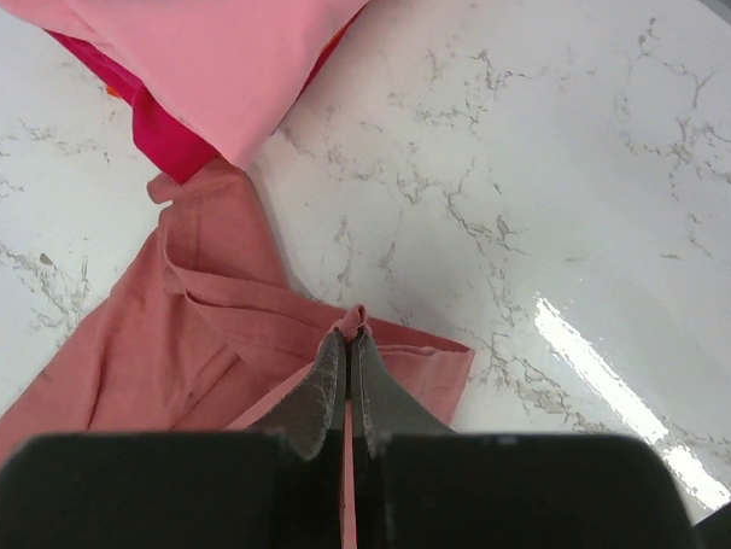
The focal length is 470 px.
> Give me the difference in range between point (221, 173) and point (354, 11), the first being farther.
A) 0.063 meters B) 0.346 meters C) 0.112 meters D) 0.197 meters
A
> Estimate depth: point (579, 315).
A) 0.249 meters B) 0.159 meters C) 0.102 meters
A
> Relative to the camera, is point (331, 81) farther off than point (627, 36)?
A) No B) Yes
B
> What distance is point (355, 168) from the camera at?
A) 0.712 meters B) 0.287 meters C) 0.452 meters
B
> how far point (579, 315) from point (221, 173)
A) 0.113 meters B) 0.224 meters C) 0.057 meters D) 0.029 meters
B
> What's the distance from my viewpoint to point (614, 51)?
A) 0.094 meters B) 0.154 meters C) 0.250 meters D) 0.058 meters
C
